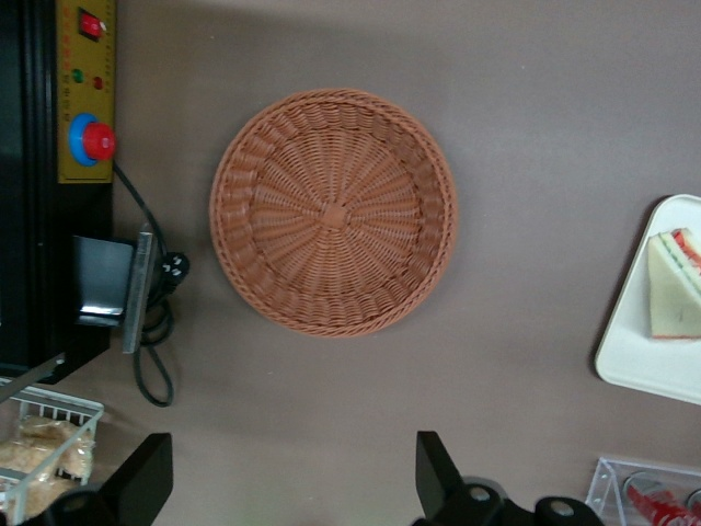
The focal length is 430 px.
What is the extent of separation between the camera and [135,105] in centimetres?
52.8

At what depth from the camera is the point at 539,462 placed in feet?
2.014

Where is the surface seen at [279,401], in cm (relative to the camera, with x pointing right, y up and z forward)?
(-10.5, -19.0, 60.5)

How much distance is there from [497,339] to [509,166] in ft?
0.755

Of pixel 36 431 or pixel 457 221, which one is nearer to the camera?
pixel 457 221

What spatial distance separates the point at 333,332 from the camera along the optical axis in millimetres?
524

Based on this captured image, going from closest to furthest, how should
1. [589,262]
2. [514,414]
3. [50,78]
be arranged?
[50,78], [589,262], [514,414]

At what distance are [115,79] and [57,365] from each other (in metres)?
0.345

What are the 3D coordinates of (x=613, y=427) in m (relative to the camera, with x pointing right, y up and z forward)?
(0.371, -0.227, 0.601)

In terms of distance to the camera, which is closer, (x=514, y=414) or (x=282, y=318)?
(x=282, y=318)

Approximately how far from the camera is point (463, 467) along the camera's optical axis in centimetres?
61.8

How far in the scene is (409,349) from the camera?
58.5 centimetres

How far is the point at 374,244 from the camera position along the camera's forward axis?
1.764ft

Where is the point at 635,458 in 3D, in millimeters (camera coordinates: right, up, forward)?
(407, -274, 609)

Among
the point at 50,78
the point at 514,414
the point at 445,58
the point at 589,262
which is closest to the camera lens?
the point at 50,78

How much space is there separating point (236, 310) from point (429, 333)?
266 millimetres

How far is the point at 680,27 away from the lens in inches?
19.63

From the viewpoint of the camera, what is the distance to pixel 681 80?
510 mm

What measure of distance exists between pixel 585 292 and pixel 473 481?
31.7cm

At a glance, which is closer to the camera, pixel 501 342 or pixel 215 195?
pixel 215 195

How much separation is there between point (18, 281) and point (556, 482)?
73.2cm

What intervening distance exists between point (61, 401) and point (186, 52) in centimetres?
50.9

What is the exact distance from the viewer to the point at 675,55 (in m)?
0.504
